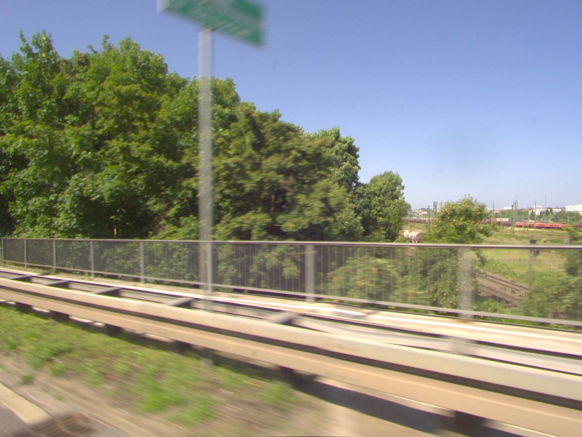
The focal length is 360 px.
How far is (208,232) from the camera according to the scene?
10.7 feet

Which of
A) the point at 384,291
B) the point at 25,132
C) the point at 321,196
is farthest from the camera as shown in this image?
the point at 25,132

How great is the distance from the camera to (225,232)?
33.8 feet

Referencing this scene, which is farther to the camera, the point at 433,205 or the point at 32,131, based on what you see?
the point at 433,205

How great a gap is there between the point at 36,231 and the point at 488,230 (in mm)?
31217

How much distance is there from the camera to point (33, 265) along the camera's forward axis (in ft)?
44.8

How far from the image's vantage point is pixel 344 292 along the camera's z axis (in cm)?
979

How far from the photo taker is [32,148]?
12042mm

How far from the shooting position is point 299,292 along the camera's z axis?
1185 centimetres

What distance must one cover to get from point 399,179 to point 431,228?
29.1m

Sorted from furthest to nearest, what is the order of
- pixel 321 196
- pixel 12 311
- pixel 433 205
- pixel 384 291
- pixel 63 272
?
1. pixel 433 205
2. pixel 63 272
3. pixel 321 196
4. pixel 384 291
5. pixel 12 311

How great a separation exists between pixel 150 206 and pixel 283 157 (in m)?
4.85

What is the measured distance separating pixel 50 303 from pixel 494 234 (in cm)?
3287

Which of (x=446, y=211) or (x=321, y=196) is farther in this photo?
(x=446, y=211)

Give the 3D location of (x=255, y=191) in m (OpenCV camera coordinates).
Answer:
(-1.14, -0.82, 11.52)

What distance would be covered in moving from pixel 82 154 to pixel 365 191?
37504 mm

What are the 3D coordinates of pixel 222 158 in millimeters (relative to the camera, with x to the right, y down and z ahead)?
(-2209, -1885, 11826)

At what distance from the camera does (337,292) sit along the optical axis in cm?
939

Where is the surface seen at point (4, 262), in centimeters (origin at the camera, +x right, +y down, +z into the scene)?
(-1140, 166, 1476)

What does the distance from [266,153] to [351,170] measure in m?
32.9

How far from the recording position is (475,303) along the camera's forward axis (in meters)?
28.1

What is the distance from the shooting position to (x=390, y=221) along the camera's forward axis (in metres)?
57.2
